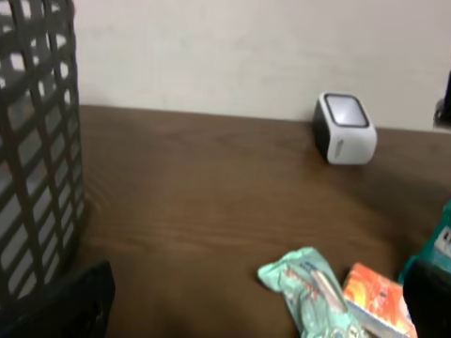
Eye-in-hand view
how far do the fingers have to go forward to get to the pale green wipes pack
Report lengths in inches.
Answer:
5.5 inches
How far left or right of the fingertips is the pale green wipes pack in inches?
Answer:
Right by 1.7 inches
